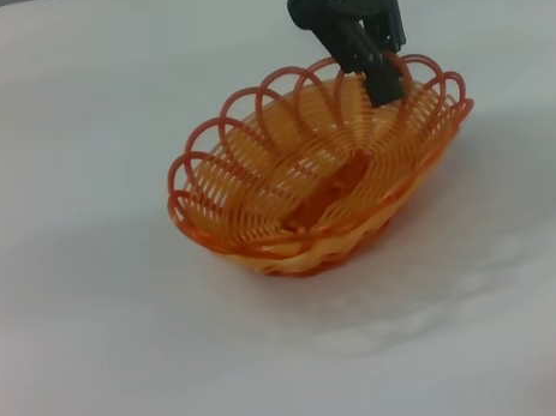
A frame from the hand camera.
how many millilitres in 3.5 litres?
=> 3500 millilitres
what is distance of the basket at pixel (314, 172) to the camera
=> 39 centimeters
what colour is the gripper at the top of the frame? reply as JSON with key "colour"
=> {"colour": "black"}
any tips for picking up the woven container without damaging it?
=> Grip it gently by the rim and avoid squeezing hard, since the looped edge could bend.
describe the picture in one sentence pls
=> A black gripper is at the looped rim of an empty oval orange-yellow woven basket, against a plain whitish surface.
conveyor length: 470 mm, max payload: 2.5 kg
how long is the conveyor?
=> The conveyor is 470 mm long.
